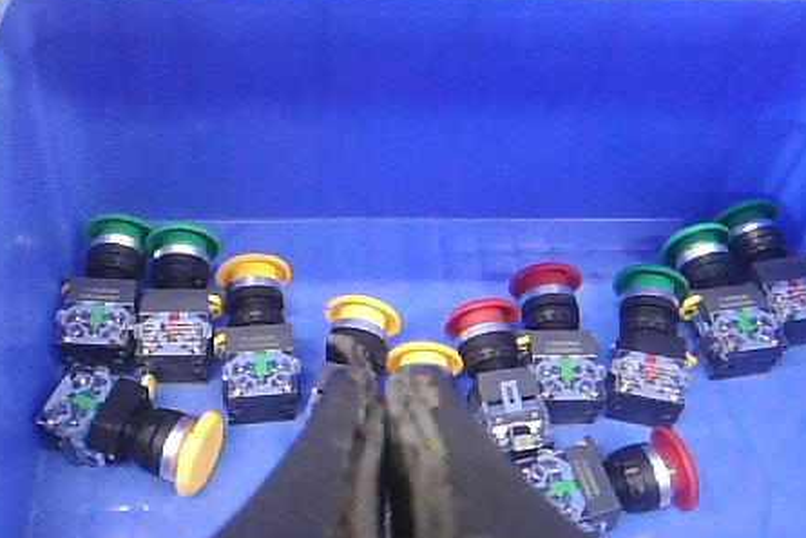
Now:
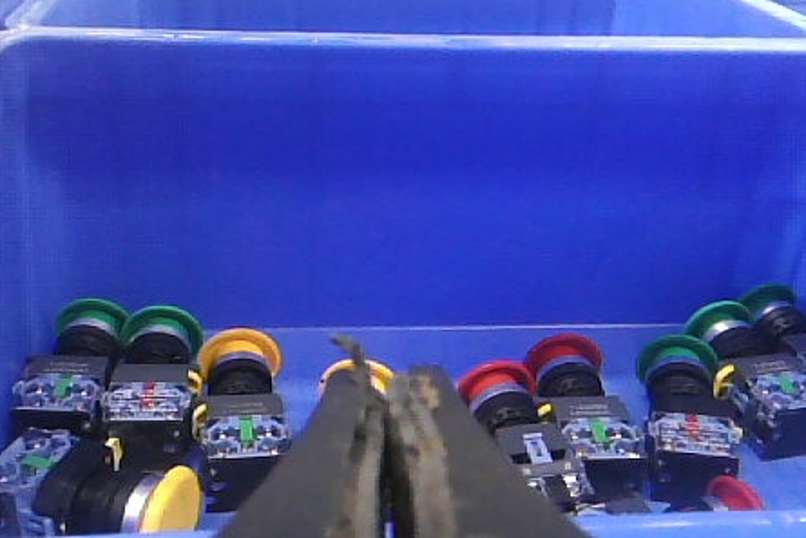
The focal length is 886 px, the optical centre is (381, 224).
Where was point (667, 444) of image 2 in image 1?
[625, 385]
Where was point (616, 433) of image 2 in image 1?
[582, 371]
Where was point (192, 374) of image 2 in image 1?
[212, 297]
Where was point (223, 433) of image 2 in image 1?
[241, 367]
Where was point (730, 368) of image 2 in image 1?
[698, 298]
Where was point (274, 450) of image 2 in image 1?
[286, 385]
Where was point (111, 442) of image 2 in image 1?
[146, 381]
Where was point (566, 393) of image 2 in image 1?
[544, 325]
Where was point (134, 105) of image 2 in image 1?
[141, 43]
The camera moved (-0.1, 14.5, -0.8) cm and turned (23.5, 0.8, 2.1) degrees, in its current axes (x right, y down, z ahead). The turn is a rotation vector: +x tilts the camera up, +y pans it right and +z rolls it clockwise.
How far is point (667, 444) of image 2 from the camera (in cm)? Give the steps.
Match in image 1: (625, 385)
Lens distortion: small
Without the rotation = (625, 385) rotated by (-23.5, -0.8, -2.1) degrees = (669, 804)
Disparity in y = 804 - 444 = 360 px
Pixels from centre = 804 - 224 = 580 px
Depth = (focal length * move down - pixels from centre * move ahead) / disparity = (886 * 14.5 - 580 * (-0.8)) / 360 = (12847 - (-464)) / 360 = 13311 / 360 = 37.0 cm
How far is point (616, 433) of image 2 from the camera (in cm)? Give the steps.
Match in image 1: (582, 371)
Lens distortion: small
Without the rotation = (582, 371) rotated by (-23.5, -0.8, -2.1) degrees = (616, 787)
Disparity in y = 787 - 433 = 354 px
Pixels from centre = 787 - 224 = 563 px
Depth = (focal length * move down - pixels from centre * move ahead) / disparity = (886 * 14.5 - 563 * (-0.8)) / 354 = (12847 - (-450.4)) / 354 = 13297.4 / 354 = 37.6 cm
